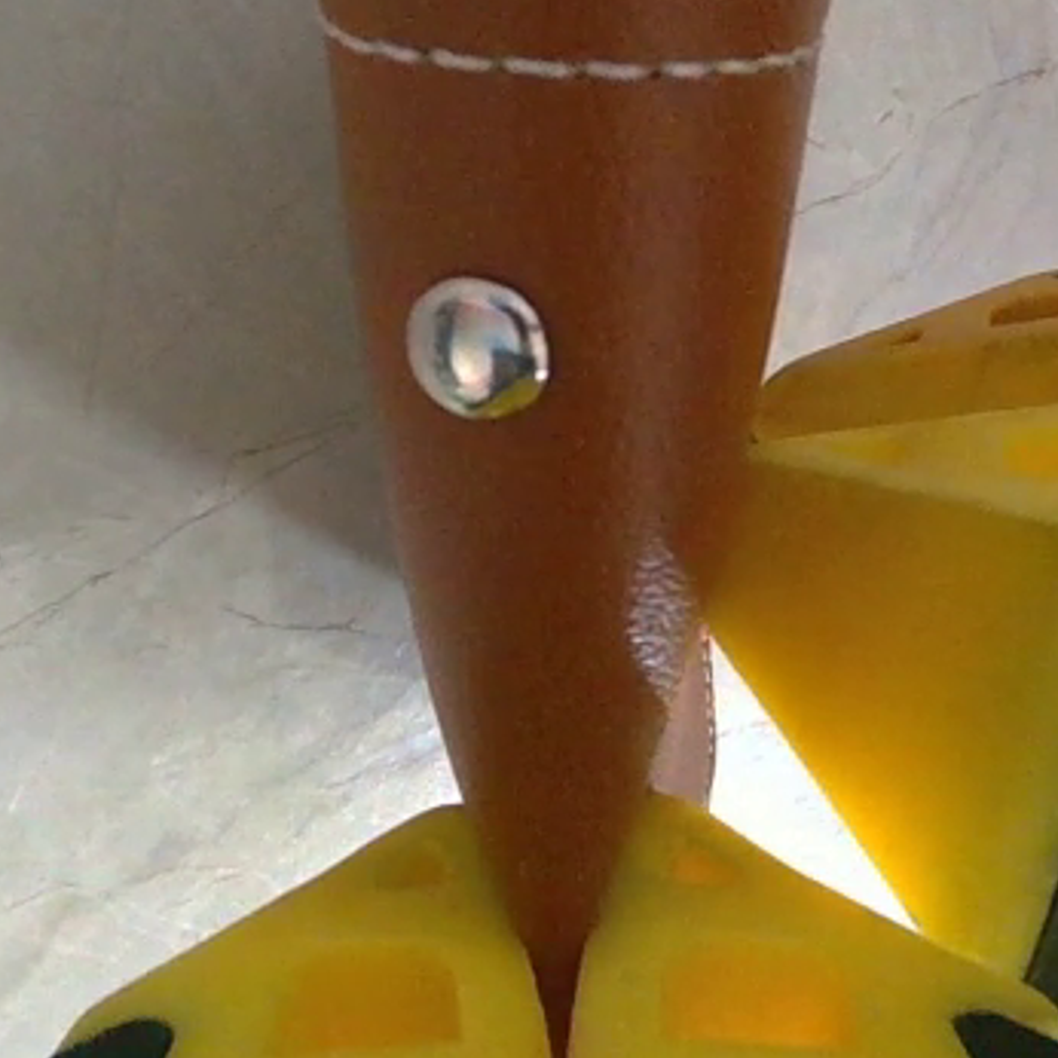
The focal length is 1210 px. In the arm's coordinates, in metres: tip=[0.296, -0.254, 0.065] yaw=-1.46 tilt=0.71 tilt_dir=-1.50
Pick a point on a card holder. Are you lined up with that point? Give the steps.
Card holder: pixel (564, 551)
Spot straight below the gripper: (255, 616)
Gap right in the image ≈ -0.009 m (as if seen from straight overhead; perspective puts the point's pixel right of the landing spot)
Gap up in the image ≈ 0.040 m
Image right, in the arm's axes = (cos(yaw), sin(yaw)) = (cos(-1.46), sin(-1.46)) = (0.111, -0.994)
Image up, in the arm's axes = (-sin(yaw), cos(yaw)) = (0.994, 0.111)
Move = gap right × image right + gap up × image up = -0.009 × (0.111, -0.994) + 0.040 × (0.994, 0.111) = (0.039, 0.013) m
Target = tip + move = (0.296, -0.254) + (0.039, 0.013) = (0.335, -0.241) m
Distance to move = √(0.039² + 0.013²) = 0.041 m
Lined up (within 0.02 m)? 0.041 ≥ 0.02, so no
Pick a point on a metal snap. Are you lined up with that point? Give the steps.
Metal snap: pixel (475, 350)
Spot straight below the gripper: (255, 616)
Gap right in the image ≈ -0.011 m (as if seen from straight overhead; perspective puts the point's pixel right of the landing spot)
Gap up in the image ≈ 0.052 m
Image right, in the arm's axes = (cos(yaw), sin(yaw)) = (cos(-1.46), sin(-1.46)) = (0.111, -0.994)
Image up, in the arm's axes = (-sin(yaw), cos(yaw)) = (0.994, 0.111)
Move = gap right × image right + gap up × image up = -0.011 × (0.111, -0.994) + 0.052 × (0.994, 0.111) = (0.050, 0.017) m
Target = tip + move = (0.296, -0.254) + (0.050, 0.017) = (0.346, -0.237) m
Distance to move = √(0.050² + 0.017²) = 0.053 m
Lined up (within 0.02 m)? 0.053 ≥ 0.02, so no
